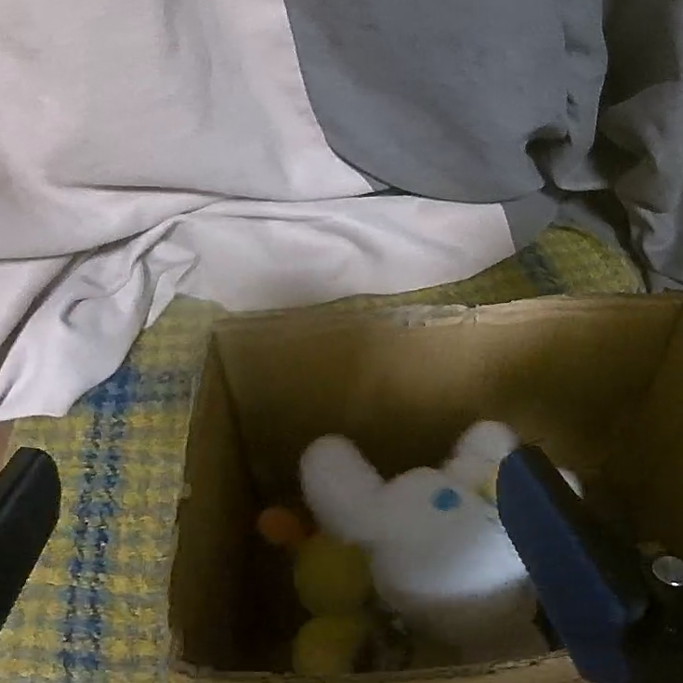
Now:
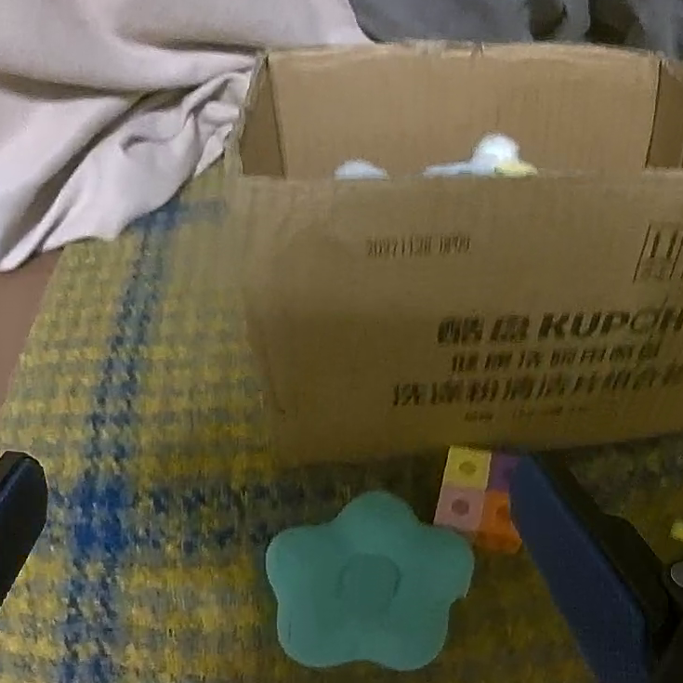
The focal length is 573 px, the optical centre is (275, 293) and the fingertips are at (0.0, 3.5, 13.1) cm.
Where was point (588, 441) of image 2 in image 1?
out of view
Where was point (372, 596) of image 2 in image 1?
out of view
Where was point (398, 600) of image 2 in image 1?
out of view
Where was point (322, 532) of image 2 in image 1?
out of view
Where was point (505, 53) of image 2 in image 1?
[503, 316]
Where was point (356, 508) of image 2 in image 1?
out of view
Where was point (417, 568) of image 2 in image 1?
out of view
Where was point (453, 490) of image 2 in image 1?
out of view
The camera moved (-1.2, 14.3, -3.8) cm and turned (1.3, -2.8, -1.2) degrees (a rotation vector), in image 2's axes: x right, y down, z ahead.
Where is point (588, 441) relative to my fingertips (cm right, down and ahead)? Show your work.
In image 1: out of view, so can't triangulate
Depth by eye ≈ 23.7 cm
Right of the camera ≈ 14.9 cm
Down from the camera ≈ 7.1 cm
From the fingertips = (right, down, depth) - fingertips = (14.9, 7.1, 23.7) - (0.0, 3.5, 13.1) = (14.9, 3.6, 10.6) cm
Between the fingers? no
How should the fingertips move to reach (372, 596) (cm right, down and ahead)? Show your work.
In image 1: out of view, so can't triangulate
Depth by eye ≈ 18.5 cm
Right of the camera ≈ 3.5 cm
Down from the camera ≈ 11.0 cm
From the fingertips = (right, down, depth) - fingertips = (3.5, 11.0, 18.5) - (0.0, 3.5, 13.1) = (3.5, 7.5, 5.4) cm
Between the fingers? no
